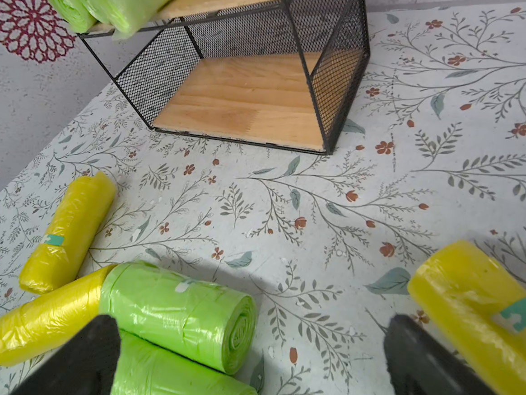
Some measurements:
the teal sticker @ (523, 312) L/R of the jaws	Right.
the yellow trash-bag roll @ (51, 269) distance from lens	0.325 metres.
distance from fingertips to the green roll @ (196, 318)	0.142 metres.
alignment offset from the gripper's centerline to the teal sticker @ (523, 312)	0.141 metres right / 0.048 metres down.
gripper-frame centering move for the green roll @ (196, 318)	0.041 metres left / 0.105 metres down.
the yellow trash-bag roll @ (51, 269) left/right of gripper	Left.
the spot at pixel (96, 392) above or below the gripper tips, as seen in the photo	Below.
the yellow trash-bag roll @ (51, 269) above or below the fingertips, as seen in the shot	Above.
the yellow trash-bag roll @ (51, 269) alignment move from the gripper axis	0.217 metres left / 0.155 metres down.
